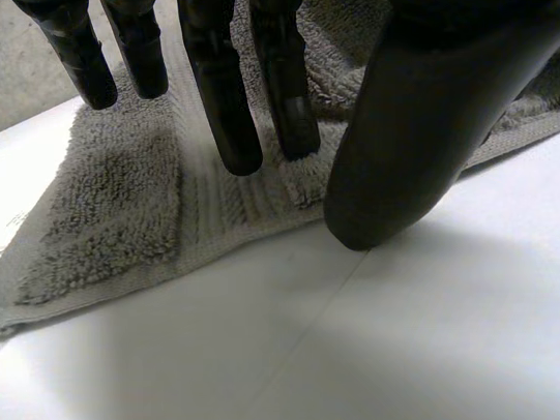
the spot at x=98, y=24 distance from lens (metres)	0.566
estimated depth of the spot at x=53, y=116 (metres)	0.469
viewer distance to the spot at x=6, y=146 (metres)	0.389
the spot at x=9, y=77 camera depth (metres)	0.494
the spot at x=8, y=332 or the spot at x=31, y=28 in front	spot at x=8, y=332
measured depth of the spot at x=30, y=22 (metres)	0.503
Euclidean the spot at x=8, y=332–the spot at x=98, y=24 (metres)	0.572
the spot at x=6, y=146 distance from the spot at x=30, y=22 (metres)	0.213
